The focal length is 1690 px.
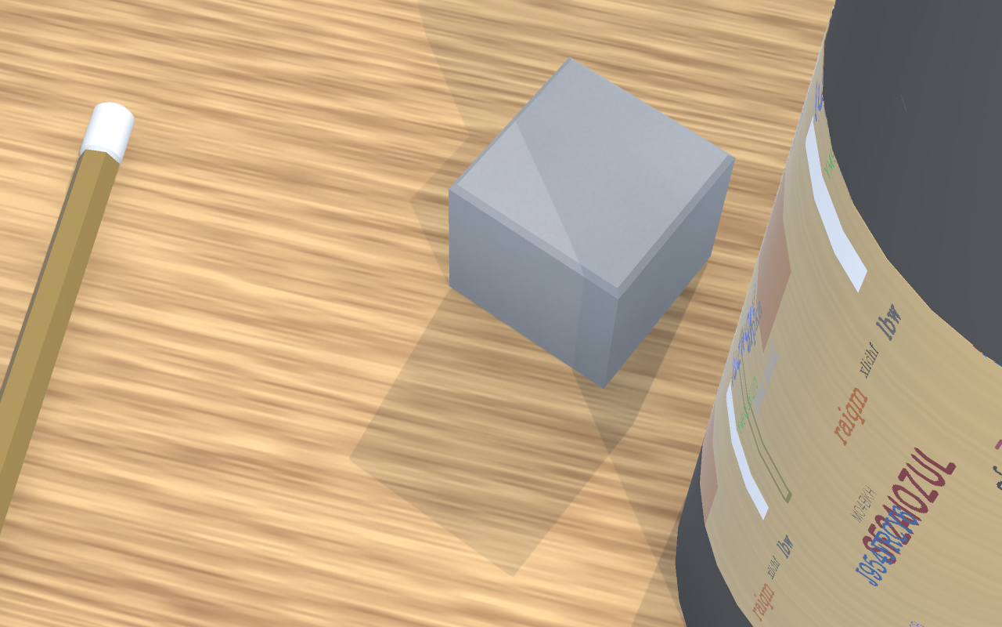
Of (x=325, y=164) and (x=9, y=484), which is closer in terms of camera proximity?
(x=9, y=484)

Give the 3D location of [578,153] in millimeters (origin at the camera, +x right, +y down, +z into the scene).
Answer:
(15, -31, 331)

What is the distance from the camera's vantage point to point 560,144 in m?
0.332

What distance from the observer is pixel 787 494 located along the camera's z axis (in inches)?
9.63

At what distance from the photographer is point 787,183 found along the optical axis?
0.220 metres

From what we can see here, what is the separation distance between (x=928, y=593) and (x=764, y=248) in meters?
0.053

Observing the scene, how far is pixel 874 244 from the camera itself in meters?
0.189

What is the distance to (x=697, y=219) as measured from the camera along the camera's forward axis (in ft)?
1.101

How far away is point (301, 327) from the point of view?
357 millimetres

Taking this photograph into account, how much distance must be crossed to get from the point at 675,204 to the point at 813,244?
120 mm

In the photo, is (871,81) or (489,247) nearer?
(871,81)

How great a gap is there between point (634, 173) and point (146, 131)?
0.118 meters

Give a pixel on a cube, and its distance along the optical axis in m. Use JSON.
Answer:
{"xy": [585, 219], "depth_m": 0.324}

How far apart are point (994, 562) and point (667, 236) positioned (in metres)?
0.122

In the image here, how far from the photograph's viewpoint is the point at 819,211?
0.663 ft

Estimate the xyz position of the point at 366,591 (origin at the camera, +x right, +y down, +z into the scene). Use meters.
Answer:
(-0.026, 0.054, 0.329)

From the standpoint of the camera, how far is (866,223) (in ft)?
0.620

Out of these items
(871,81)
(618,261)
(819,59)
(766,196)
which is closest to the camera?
(871,81)
